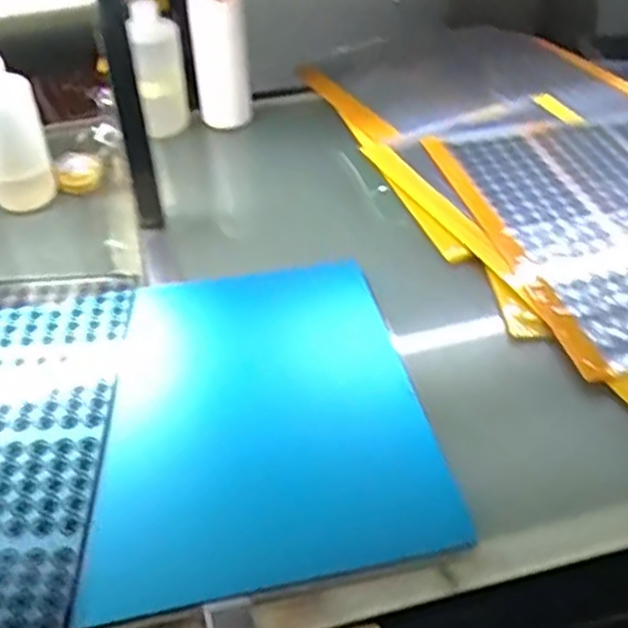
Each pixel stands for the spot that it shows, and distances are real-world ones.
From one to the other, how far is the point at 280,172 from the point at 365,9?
0.296 metres

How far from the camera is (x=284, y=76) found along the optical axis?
43.37 inches

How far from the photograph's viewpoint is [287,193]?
1.160 metres

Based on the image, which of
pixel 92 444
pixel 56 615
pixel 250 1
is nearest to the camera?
pixel 56 615

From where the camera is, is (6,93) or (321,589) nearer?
(321,589)

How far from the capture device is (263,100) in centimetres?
109.1

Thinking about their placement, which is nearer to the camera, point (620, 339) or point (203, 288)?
point (620, 339)

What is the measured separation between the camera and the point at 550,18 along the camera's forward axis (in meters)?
2.030

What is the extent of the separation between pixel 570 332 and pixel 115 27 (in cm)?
50.0

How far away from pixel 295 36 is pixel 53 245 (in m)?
0.443

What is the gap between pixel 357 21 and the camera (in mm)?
1184

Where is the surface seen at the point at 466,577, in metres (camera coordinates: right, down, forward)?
(0.105, 0.181, 0.527)

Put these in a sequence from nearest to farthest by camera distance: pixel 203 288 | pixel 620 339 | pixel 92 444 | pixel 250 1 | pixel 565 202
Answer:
pixel 92 444
pixel 620 339
pixel 203 288
pixel 565 202
pixel 250 1

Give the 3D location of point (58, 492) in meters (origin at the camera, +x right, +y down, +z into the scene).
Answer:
(-0.198, 0.138, 0.592)

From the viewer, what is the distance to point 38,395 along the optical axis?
2.403 ft

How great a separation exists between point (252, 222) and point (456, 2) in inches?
41.04

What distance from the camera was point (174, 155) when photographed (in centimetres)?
105.1

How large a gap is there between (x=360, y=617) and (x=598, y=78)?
35.08 inches

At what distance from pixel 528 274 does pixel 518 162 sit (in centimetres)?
22.1

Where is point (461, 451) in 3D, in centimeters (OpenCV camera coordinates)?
(12.0, 11.1, 62.2)

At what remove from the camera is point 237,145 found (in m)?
1.103

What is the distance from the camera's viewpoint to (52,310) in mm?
759
